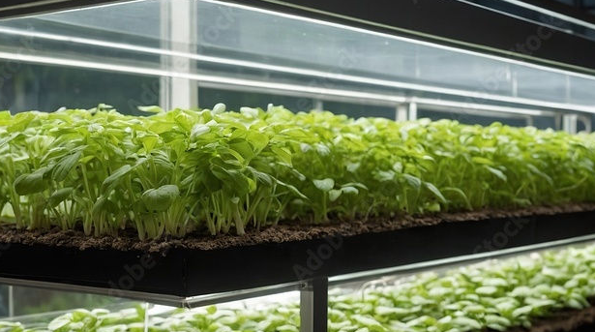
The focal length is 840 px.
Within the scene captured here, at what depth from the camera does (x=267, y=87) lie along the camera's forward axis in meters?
3.48

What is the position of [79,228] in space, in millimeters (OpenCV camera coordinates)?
(-629, 181, 2388)

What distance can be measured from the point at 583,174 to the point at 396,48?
1.73 m

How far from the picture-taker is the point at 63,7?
2186 mm

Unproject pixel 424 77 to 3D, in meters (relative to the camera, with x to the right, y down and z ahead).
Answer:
(0.54, -0.38, 3.66)

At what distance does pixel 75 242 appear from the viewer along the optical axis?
7.21 feet

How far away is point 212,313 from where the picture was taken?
3.07m

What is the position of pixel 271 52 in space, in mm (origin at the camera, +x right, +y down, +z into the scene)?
(-87, -374, 2795)

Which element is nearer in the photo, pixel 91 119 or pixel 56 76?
pixel 91 119

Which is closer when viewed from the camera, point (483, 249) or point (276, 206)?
point (276, 206)

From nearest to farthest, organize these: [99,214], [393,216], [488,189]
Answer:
1. [99,214]
2. [393,216]
3. [488,189]

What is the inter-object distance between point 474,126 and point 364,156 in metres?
1.18

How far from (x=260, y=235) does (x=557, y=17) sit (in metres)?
3.43

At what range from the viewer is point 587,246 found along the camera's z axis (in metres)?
5.62

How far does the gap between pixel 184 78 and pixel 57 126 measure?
0.53 meters

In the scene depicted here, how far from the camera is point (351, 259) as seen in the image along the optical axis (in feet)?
8.19

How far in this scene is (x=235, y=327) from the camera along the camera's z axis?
3072 millimetres

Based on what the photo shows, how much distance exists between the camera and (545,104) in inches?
200

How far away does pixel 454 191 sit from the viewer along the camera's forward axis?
3326mm

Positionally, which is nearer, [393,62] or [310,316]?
[310,316]

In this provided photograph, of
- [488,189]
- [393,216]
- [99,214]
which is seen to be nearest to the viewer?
[99,214]

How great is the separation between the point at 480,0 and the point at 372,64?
4.69ft

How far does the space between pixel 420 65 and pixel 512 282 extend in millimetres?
1520
